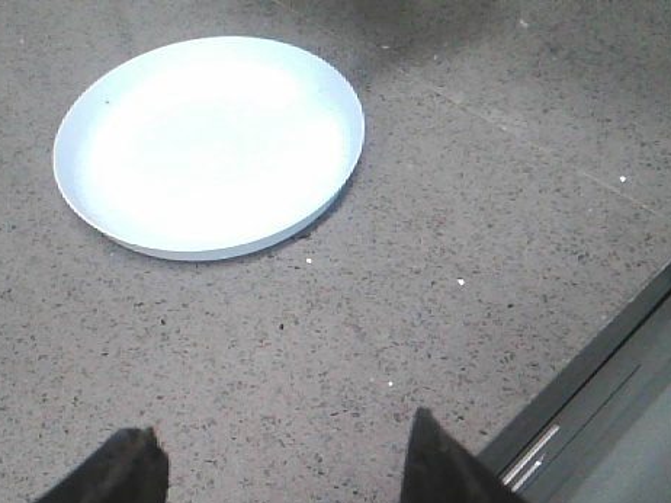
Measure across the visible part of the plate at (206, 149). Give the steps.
Physical span: about 18.0 cm
Edges: (54, 148), (360, 148)
Apparent span = 360 - 54 = 306 px
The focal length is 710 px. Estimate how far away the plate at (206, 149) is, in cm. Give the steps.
Depth = focal length * physical span / apparent span = 710 * 18.0 / 306 = 41.8 cm
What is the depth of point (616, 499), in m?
1.032
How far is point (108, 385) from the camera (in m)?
0.348
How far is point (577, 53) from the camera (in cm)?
46.6
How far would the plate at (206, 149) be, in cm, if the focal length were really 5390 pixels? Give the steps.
Depth = focal length * physical span / apparent span = 5390 * 18.0 / 306 = 317.1 cm
